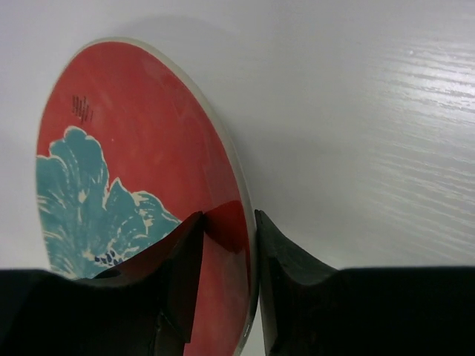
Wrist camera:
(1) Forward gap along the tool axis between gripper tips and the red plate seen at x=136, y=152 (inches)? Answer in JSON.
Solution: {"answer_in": 1.7}
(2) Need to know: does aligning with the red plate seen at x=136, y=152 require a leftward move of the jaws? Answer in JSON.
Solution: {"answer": true}
